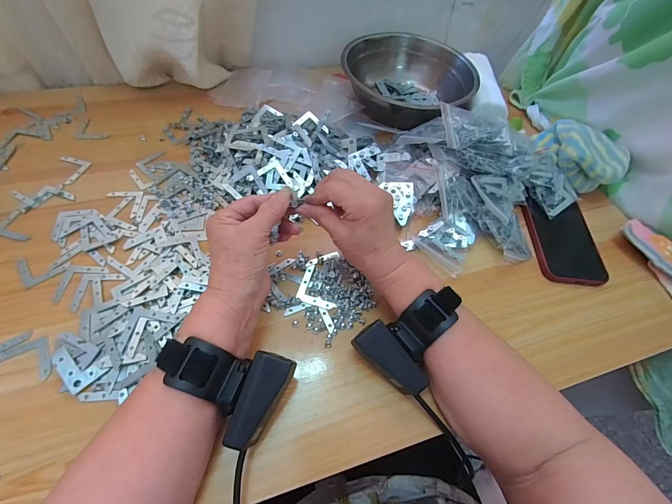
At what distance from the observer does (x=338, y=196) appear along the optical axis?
10.82 inches

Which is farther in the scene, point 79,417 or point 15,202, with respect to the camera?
point 15,202

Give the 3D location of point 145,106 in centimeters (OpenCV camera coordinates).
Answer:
(-30.5, -23.4, 49.9)

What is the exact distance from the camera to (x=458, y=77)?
52.0 centimetres

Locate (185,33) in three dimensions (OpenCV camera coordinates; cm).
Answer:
(-19.6, -28.5, 40.5)

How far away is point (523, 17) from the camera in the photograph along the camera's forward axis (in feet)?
2.059

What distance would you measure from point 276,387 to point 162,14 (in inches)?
18.00

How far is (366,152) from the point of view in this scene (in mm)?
440

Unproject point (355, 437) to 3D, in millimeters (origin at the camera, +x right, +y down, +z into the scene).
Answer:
(17, 163, 273)

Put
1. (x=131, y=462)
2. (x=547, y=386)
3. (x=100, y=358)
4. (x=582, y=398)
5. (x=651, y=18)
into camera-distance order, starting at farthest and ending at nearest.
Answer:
(x=582, y=398) → (x=651, y=18) → (x=100, y=358) → (x=547, y=386) → (x=131, y=462)

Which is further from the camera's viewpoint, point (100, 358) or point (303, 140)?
point (303, 140)

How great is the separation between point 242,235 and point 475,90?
430 millimetres

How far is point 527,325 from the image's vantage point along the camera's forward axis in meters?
0.343

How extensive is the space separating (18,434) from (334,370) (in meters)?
0.265

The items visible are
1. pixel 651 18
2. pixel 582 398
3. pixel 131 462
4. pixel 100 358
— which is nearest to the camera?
pixel 131 462

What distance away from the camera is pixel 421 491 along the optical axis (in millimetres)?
398

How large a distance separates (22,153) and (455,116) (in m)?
0.587

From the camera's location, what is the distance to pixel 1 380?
274 mm

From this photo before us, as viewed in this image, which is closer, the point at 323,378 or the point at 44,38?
the point at 323,378

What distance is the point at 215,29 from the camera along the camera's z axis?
1.597ft

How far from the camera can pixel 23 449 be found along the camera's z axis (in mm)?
251

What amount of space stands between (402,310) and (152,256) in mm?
276

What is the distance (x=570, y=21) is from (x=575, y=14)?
13 mm
